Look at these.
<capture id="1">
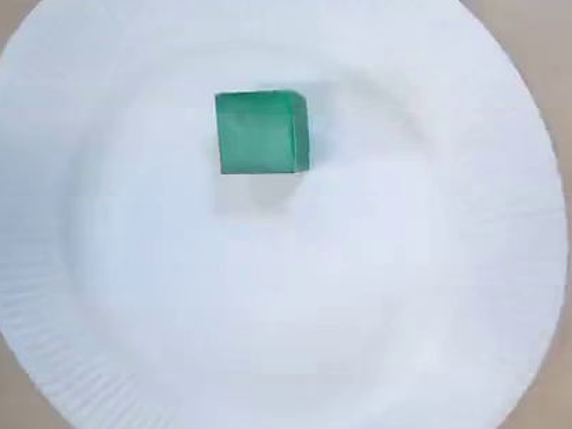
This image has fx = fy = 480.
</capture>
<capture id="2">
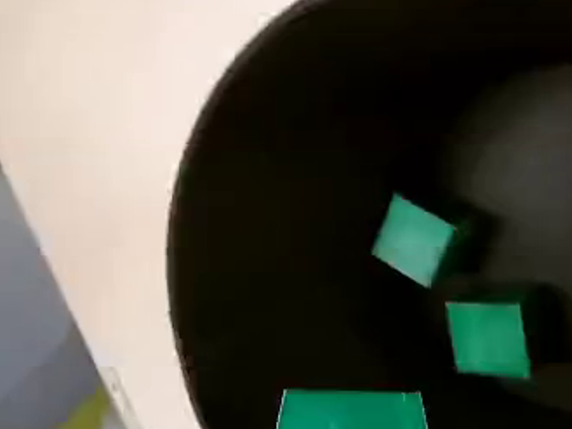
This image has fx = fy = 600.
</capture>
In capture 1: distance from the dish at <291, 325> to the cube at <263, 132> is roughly 6.9 cm
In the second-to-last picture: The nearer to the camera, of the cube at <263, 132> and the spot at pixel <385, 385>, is the cube at <263, 132>.
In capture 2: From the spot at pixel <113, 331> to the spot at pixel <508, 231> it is 18.4 cm.
